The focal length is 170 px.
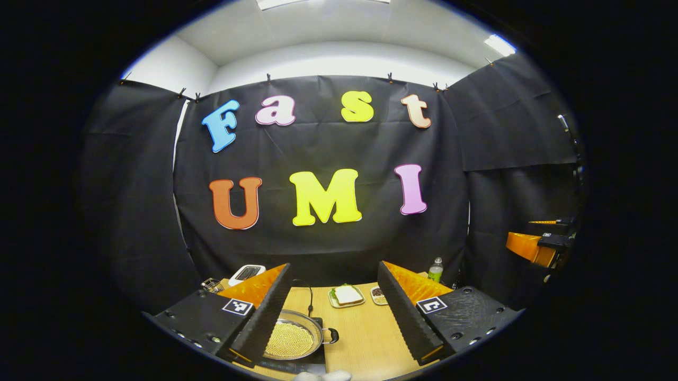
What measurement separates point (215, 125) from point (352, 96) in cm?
82.9

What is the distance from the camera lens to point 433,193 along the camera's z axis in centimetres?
83.8

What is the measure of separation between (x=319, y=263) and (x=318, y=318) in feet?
1.071

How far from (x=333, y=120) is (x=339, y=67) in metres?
0.558

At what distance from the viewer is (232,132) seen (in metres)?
0.736

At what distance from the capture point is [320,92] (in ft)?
2.672

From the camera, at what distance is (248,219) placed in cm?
72.3

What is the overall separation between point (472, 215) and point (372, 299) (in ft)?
2.377

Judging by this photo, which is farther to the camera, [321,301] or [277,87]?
[277,87]

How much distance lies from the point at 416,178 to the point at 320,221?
0.557 metres

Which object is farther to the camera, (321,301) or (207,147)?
(207,147)

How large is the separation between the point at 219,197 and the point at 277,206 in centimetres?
32.6

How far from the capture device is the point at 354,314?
0.478m

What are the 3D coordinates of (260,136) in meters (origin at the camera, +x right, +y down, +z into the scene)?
(-0.396, -0.326, 0.759)

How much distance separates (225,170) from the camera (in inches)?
28.42

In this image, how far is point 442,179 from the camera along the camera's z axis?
0.818 meters

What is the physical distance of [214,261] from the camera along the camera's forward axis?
2.199 ft

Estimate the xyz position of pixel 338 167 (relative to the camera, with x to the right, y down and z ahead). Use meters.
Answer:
(0.003, -0.137, 0.799)

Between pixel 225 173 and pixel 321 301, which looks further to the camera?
pixel 225 173

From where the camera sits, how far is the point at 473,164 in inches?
28.36

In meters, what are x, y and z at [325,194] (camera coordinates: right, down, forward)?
(-0.059, 0.009, 0.781)
